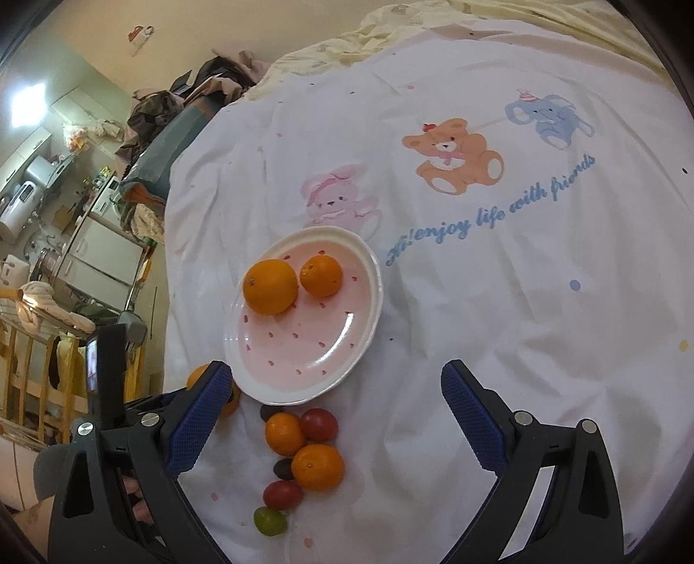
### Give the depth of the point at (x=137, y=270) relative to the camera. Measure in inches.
81.9

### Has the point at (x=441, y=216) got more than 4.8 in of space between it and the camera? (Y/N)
Y

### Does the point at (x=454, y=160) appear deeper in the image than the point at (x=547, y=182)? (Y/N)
Y

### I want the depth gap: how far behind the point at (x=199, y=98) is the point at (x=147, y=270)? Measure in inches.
53.0

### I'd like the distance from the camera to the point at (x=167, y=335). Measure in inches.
14.9

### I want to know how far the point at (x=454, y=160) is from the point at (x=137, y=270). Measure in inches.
109.0

